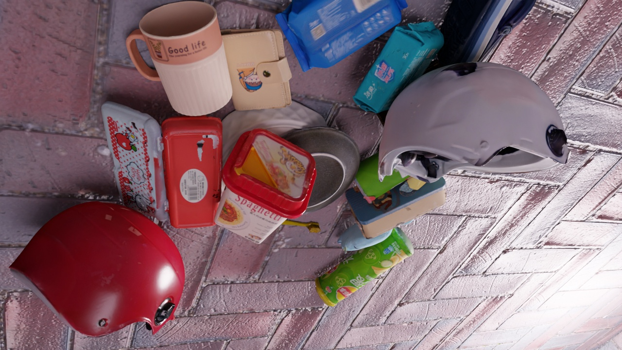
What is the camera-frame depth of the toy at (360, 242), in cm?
86.2
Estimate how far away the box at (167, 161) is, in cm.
60.7
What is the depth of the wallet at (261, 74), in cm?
57.7
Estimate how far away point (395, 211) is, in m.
0.781
